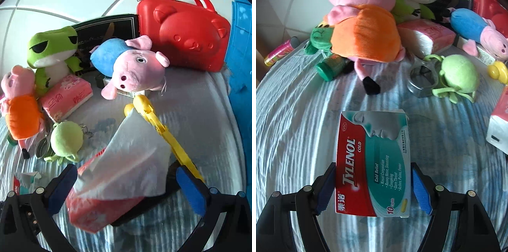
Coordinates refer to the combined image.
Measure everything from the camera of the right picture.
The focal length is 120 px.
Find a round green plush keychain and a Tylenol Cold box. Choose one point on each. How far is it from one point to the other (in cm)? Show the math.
Round green plush keychain: at (460, 77), depth: about 11.4 cm
Tylenol Cold box: at (373, 164), depth: about 10.1 cm
Offset across the image: about 15.2 cm
Depth offset = 11.4 - 10.1 = 1.3 cm
Straight-line distance = sqrt(offset across the image^2 + depth offset^2) = sqrt(15.2^2 + 1.3^2) = 15.3 cm
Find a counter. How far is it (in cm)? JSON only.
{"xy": [285, 135], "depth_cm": 16.3}
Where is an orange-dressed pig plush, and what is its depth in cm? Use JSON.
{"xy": [366, 32], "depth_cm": 11.7}
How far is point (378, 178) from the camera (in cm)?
9.6
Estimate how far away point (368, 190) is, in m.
0.09
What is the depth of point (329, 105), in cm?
16.8
